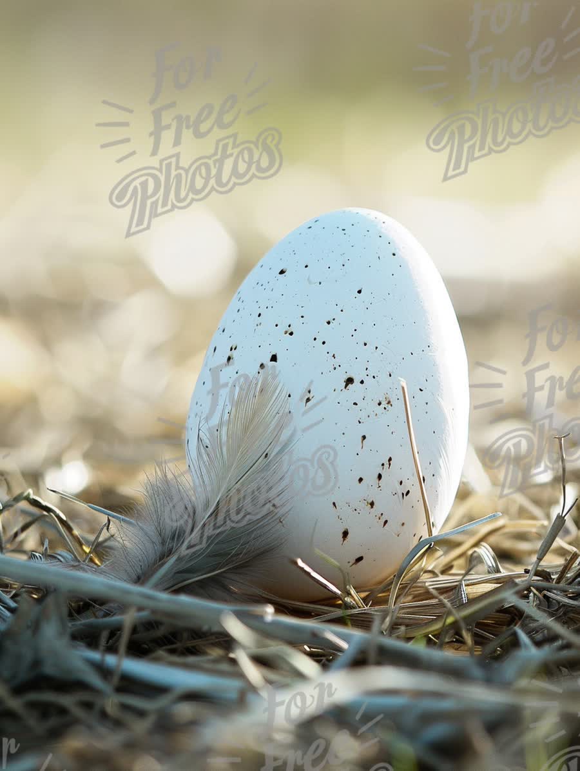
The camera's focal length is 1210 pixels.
Prompt: What is the depth value of the white egg @ (350,391) in inches?
Response: 6.9 inches.

Prompt: For this image, determine the depth of the feather @ (216,505). Use inches.
Response: 6.7 inches.

Prompt: Point (135,567) is how far from the camera in inches?
Response: 6.6 inches.

Prompt: Tell me how far into the scene point (339,530) sits, measured from the camera. Use inches.
Response: 6.9 inches.

Prompt: Find the depth of point (164,516). Use inches.
Response: 6.9 inches.

